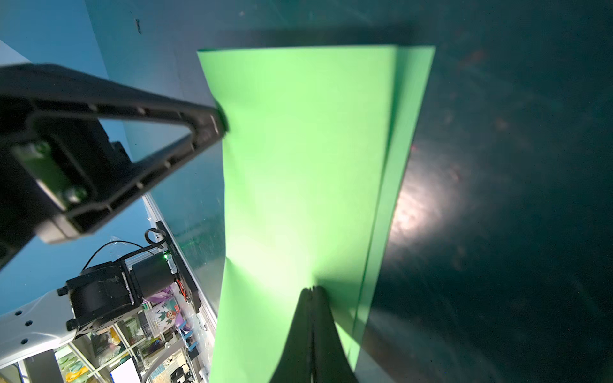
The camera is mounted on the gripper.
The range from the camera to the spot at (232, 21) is 8.1 cm.
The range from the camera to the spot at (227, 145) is 11.5 cm.
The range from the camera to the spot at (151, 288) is 37.3 cm.
